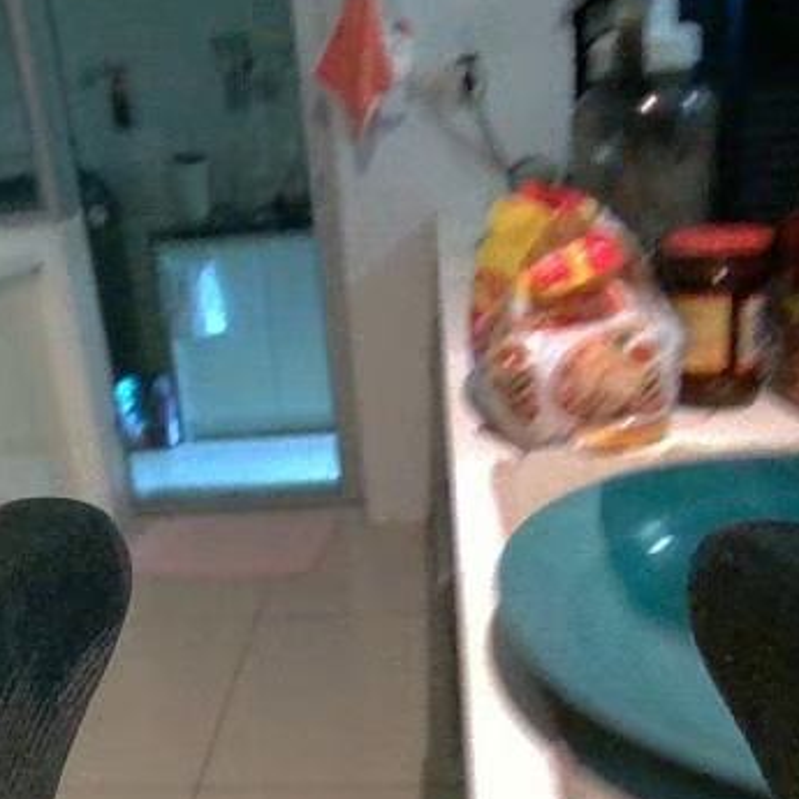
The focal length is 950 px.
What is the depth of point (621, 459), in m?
0.535
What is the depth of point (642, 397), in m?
0.540
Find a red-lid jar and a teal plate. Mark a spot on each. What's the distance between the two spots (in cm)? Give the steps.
Red-lid jar: at (714, 269), depth ≈ 57.8 cm
Teal plate: at (591, 577), depth ≈ 35.4 cm
Gap in the image plane ≈ 21.1 cm
Depth gap = 57.8 - 35.4 = 22.4 cm
Distance = √(gap in the image plane² + depth gap²) = √(21.1² + 22.4²) = 30.8 cm
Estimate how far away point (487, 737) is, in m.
0.302
